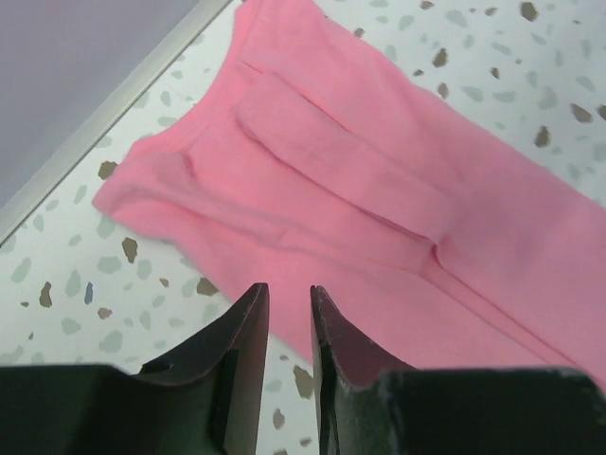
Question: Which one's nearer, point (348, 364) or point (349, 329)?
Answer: point (348, 364)

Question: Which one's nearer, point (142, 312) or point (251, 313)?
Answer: point (251, 313)

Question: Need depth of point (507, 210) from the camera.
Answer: 29.1 centimetres

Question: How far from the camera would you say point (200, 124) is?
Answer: 29.8 centimetres

